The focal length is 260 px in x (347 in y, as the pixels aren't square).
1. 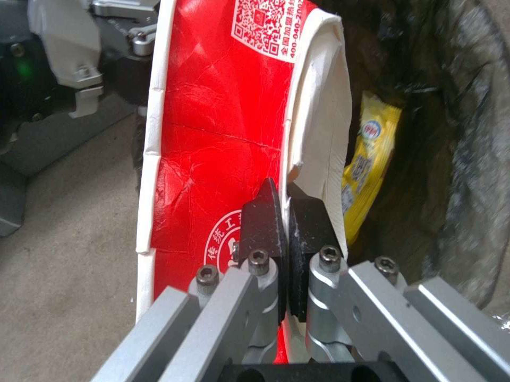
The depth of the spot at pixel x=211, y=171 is 0.133 m.
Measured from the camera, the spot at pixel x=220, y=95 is 0.133 m away.
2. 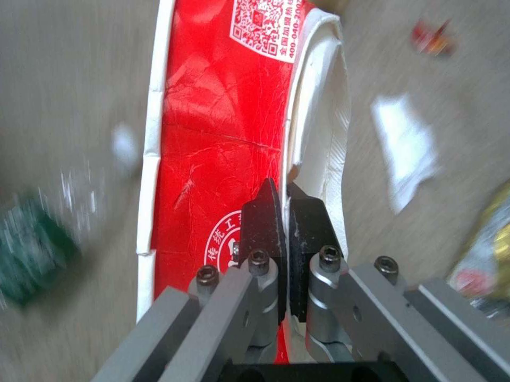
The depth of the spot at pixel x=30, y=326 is 0.324 m.
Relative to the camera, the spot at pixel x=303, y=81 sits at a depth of 0.133 m.
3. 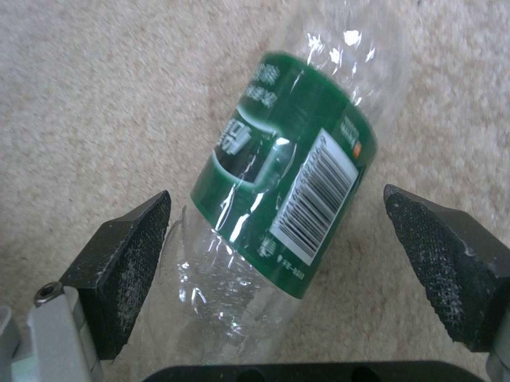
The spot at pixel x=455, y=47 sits 0.146 m from the camera.
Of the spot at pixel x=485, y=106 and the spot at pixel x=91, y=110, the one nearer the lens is the spot at pixel x=485, y=106.
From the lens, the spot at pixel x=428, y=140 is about 0.142 m away.
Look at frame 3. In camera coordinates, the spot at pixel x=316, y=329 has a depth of 0.135 m.
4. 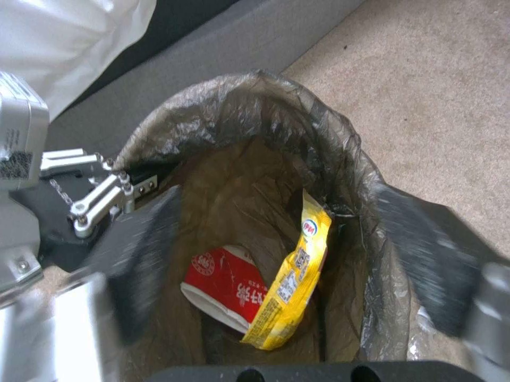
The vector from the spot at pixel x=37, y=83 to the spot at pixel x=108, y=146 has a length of 0.335 m.
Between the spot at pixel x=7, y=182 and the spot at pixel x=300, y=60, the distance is 0.731 m.
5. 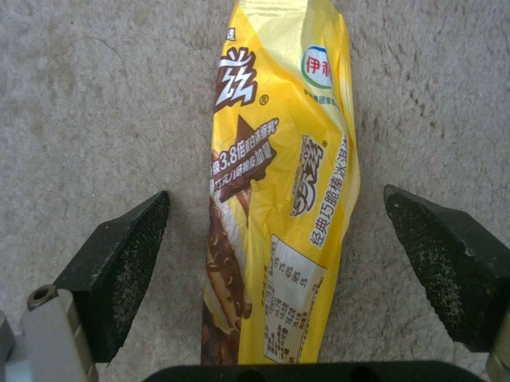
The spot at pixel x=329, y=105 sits 0.110 m from the camera.
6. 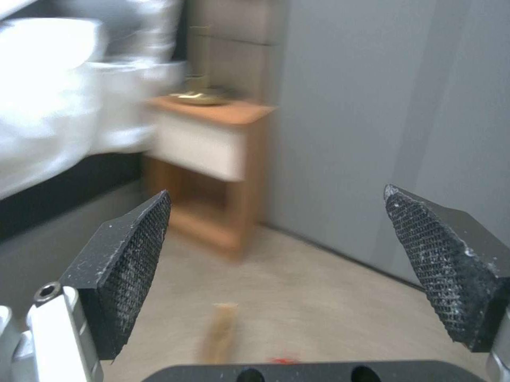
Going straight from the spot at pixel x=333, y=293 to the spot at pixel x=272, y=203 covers 0.347 m.
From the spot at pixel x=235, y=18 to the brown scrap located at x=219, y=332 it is 0.789 m.
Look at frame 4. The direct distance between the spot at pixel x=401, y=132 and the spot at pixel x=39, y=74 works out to 0.730 m.
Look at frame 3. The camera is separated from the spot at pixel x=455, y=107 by 0.143 m.
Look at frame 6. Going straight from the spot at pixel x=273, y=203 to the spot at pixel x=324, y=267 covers 0.278 m.
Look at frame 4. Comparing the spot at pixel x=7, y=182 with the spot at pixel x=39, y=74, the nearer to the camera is the spot at pixel x=7, y=182.
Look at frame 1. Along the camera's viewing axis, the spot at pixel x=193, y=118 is 0.132 m out.
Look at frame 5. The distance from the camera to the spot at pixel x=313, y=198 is 0.107 m.
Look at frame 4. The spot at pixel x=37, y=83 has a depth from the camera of 0.387 m.
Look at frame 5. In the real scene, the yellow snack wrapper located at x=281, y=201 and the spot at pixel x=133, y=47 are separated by 0.095 m, point to point.
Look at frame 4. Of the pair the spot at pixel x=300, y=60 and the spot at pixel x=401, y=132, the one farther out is the spot at pixel x=300, y=60.
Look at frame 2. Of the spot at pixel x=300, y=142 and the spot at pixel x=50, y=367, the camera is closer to the spot at pixel x=300, y=142.
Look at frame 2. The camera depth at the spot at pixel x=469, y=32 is 0.448 m.
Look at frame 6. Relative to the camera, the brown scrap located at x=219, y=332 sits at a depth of 0.740 m.
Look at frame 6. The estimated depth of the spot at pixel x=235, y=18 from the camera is 0.918 m.
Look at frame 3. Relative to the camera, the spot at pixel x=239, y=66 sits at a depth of 0.160 m.
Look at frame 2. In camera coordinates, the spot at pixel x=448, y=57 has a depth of 0.422 m.
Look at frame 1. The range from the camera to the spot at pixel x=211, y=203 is 0.134 m.
